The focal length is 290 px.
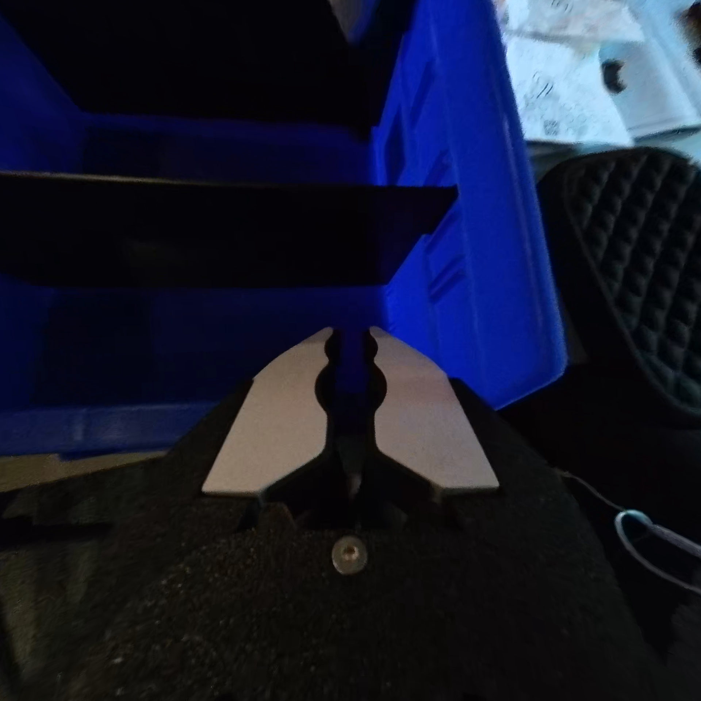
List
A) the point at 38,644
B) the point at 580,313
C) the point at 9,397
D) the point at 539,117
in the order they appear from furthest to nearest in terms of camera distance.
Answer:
the point at 38,644 → the point at 539,117 → the point at 580,313 → the point at 9,397

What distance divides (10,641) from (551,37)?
1209 mm

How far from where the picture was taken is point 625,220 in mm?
181

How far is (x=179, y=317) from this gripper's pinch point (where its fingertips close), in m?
0.10

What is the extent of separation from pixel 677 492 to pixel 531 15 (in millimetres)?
367

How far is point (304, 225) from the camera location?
112 mm

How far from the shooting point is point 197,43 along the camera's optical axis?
0.15 m

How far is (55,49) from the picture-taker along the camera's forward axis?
145 millimetres

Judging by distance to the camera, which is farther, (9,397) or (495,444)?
(9,397)

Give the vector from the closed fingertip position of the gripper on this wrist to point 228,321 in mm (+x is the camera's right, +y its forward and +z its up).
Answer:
(-68, 18, 7)

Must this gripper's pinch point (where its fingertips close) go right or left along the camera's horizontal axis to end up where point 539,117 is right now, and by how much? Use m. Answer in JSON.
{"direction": "right", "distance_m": 0.128}

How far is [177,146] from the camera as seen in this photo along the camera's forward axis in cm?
18.1

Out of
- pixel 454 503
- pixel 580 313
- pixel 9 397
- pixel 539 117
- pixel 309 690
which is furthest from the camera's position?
pixel 539 117

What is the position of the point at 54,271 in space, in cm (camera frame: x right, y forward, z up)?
(-13.9, 13.8, 3.7)

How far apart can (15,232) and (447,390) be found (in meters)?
0.17

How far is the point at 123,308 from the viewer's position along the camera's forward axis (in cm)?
15.8

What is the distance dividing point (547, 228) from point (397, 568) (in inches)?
8.51

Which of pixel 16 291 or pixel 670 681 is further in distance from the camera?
pixel 670 681

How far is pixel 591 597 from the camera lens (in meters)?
0.05

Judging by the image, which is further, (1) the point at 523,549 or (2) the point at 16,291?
(2) the point at 16,291

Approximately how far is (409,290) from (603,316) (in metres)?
0.12

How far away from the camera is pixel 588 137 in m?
0.20

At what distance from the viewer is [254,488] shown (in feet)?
0.21

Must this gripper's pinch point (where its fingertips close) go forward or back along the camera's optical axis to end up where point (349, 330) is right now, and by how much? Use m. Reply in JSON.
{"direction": "forward", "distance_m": 0.023}

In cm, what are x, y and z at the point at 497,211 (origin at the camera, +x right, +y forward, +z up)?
(4.3, 8.6, 4.0)

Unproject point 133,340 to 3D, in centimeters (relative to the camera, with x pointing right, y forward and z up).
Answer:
(-11.5, 15.6, 0.6)

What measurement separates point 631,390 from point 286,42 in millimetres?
260
